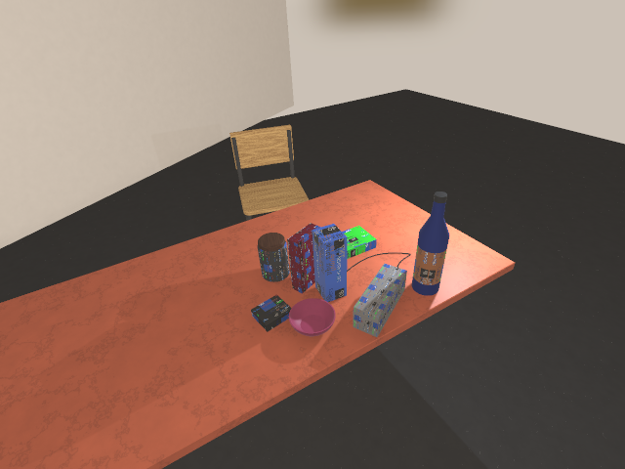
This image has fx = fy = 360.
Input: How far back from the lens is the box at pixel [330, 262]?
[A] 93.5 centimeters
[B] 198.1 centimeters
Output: A
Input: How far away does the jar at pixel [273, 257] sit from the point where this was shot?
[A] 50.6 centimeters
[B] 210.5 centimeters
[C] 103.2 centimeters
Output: C
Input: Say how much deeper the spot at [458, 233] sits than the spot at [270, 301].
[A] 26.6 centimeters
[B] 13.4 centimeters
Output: A
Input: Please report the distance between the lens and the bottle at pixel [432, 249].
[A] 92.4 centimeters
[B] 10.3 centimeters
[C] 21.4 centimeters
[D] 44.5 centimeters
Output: A
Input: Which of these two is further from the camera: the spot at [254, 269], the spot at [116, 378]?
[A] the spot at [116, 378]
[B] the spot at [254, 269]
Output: B
